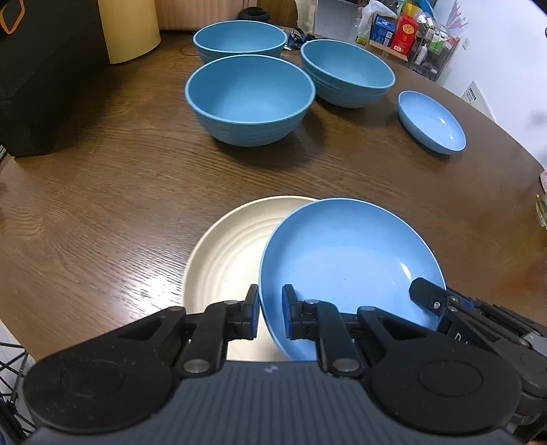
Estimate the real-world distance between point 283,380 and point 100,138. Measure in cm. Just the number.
40.3
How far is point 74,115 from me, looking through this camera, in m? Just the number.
0.324
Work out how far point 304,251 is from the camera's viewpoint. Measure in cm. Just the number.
18.8
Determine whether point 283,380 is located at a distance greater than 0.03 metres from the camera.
Yep.
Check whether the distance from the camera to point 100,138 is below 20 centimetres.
Nope.
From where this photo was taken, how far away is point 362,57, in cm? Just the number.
35.5
